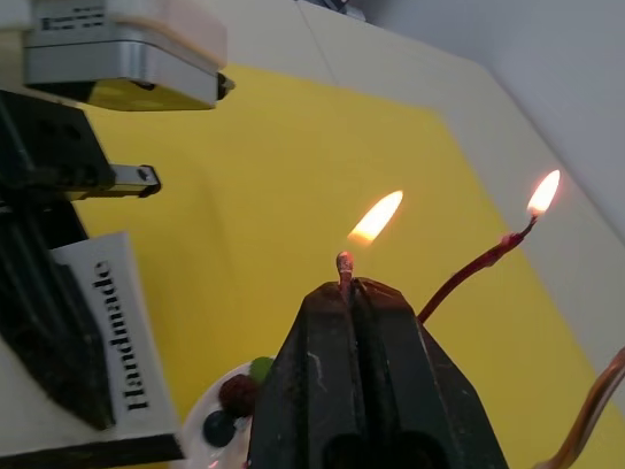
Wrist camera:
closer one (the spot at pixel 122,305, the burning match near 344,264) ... burning match near 344,264
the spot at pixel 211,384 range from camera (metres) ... 0.214
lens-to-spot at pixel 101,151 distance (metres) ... 0.161
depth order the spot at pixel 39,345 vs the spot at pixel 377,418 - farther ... spot at pixel 39,345
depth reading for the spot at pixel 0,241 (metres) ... 0.129
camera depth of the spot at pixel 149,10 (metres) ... 0.110
